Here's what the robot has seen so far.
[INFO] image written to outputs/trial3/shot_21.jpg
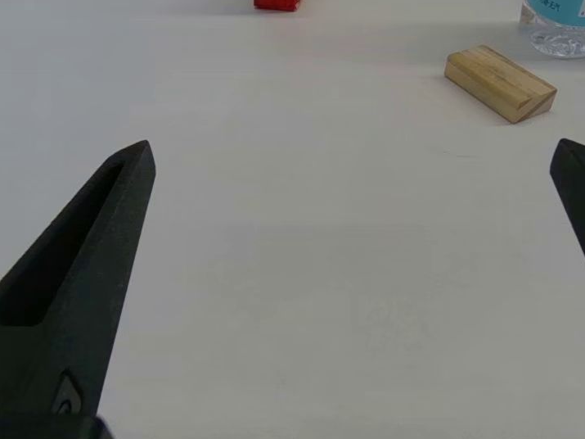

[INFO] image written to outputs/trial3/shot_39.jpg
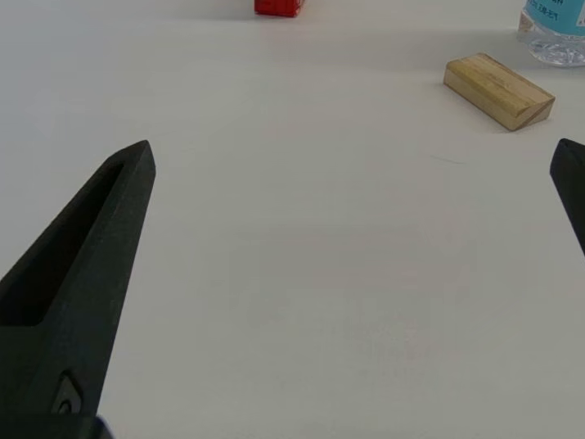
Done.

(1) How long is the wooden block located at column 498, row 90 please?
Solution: 0.066 m
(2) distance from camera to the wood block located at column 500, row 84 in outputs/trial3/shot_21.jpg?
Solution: 0.302 m
